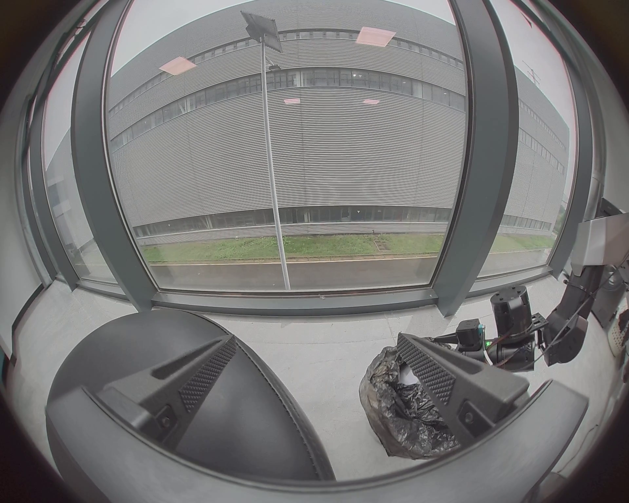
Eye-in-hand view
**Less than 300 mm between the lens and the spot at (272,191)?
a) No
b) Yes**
a

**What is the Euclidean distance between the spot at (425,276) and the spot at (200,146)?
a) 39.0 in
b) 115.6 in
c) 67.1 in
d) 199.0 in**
a

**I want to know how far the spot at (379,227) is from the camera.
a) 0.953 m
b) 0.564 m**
b

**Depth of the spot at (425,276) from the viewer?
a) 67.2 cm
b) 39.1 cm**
a

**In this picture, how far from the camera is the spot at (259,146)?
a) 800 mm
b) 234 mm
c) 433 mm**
c

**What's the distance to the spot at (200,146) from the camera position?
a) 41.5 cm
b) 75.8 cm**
a

